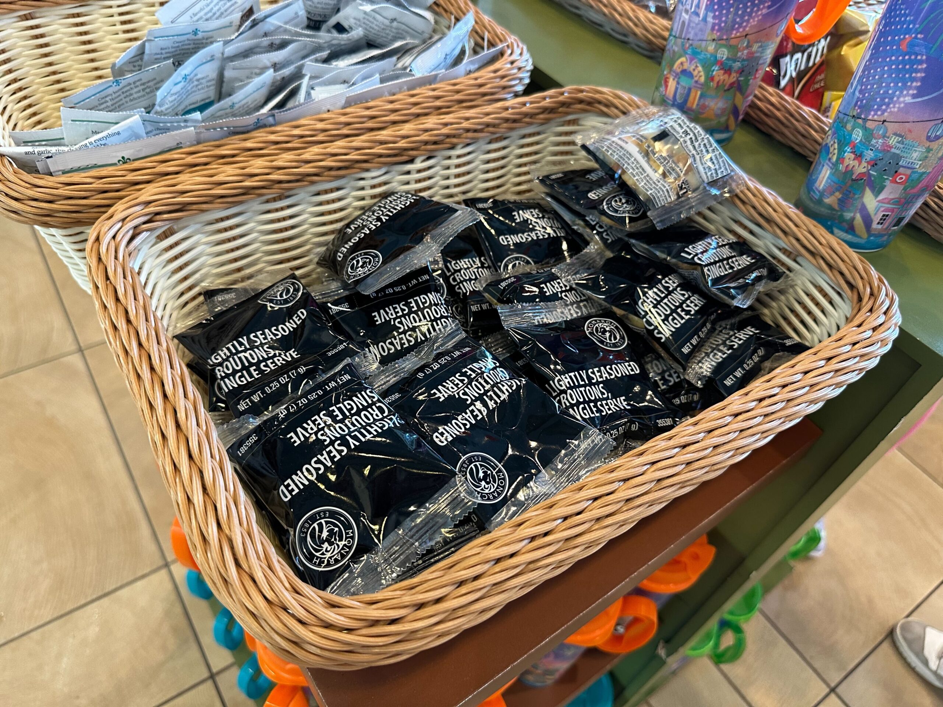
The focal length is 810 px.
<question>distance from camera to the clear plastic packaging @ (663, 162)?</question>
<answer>47.0 centimeters</answer>
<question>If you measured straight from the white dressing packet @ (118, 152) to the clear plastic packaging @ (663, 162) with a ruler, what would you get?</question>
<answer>31.2 centimeters</answer>
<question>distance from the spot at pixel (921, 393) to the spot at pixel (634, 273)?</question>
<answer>16.5 centimeters</answer>
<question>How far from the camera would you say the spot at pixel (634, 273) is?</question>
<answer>48.0 centimeters</answer>
